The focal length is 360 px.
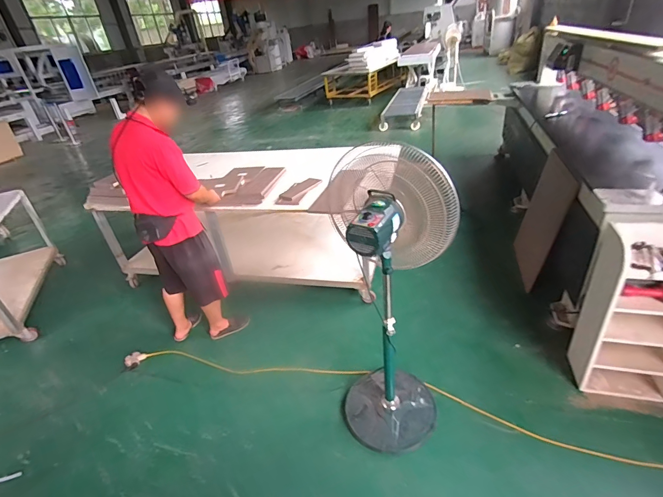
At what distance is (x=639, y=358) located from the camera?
85.14 inches

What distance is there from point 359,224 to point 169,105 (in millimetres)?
1480

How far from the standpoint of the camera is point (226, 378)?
2331mm

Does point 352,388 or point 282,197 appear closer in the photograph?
point 352,388

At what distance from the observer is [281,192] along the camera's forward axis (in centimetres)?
270.3

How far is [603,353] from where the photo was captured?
2177 millimetres

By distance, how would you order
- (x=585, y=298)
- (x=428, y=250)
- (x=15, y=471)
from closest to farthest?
(x=428, y=250), (x=15, y=471), (x=585, y=298)

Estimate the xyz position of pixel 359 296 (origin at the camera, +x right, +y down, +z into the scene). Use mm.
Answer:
(217, 380, 2851)

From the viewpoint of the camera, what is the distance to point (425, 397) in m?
2.098

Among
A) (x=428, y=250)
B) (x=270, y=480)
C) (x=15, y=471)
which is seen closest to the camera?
(x=428, y=250)

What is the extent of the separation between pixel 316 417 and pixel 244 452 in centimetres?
39.9

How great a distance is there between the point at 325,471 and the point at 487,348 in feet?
4.195

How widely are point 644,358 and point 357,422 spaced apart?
175.4cm

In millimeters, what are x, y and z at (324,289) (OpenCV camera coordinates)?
(-57, 325, 2899)

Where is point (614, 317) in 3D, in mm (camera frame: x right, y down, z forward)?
(1582, 389, 2033)

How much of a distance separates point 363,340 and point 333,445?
3.043 ft

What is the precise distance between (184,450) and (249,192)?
169.8 cm

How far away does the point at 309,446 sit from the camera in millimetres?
1829

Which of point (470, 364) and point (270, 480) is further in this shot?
point (470, 364)

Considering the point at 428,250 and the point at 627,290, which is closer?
the point at 428,250

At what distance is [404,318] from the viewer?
2.560 meters

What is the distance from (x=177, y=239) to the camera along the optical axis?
2121 millimetres

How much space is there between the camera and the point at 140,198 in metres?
1.981
